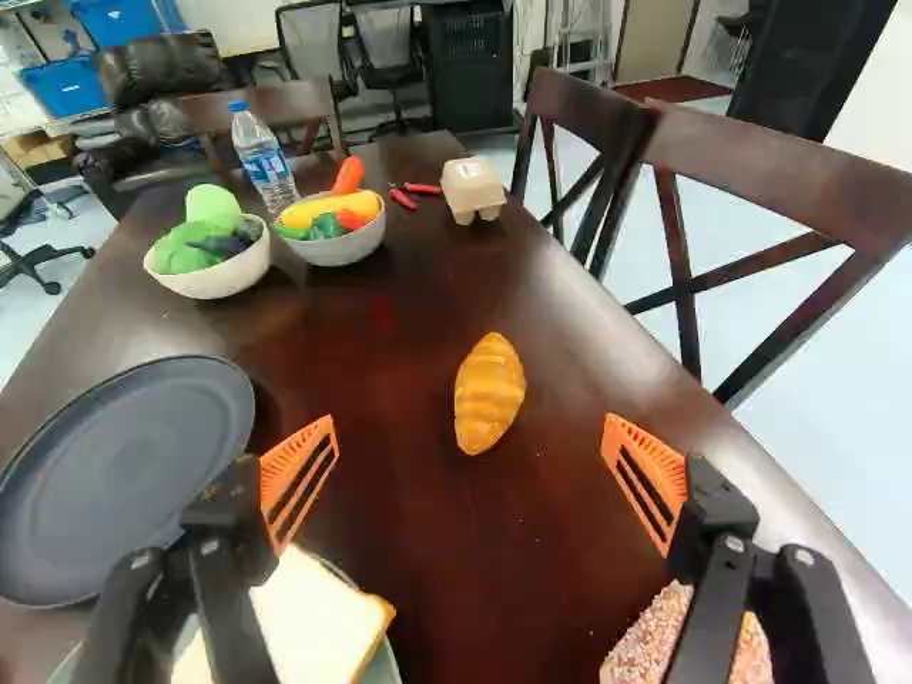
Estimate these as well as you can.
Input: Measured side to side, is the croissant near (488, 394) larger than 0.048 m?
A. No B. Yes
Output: B
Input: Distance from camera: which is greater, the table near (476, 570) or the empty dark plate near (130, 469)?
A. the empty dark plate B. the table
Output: A
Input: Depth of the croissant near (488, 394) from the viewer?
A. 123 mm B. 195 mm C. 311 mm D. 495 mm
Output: C
